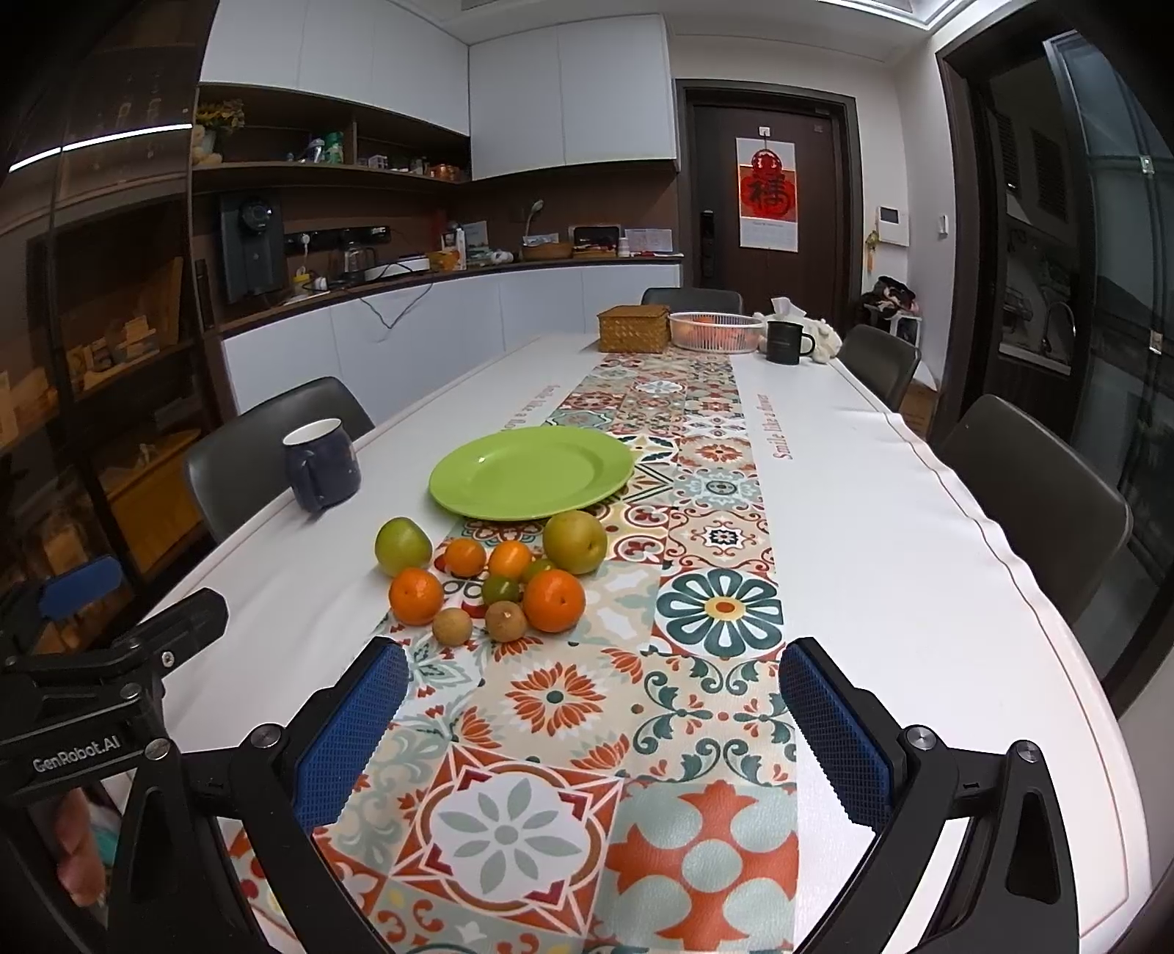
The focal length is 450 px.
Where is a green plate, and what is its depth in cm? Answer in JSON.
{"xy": [527, 472], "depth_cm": 49.4}
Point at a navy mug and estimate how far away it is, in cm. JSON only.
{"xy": [320, 452], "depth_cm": 42.8}
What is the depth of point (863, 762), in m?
0.06
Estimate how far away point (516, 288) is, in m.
2.04
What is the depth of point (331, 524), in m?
0.43
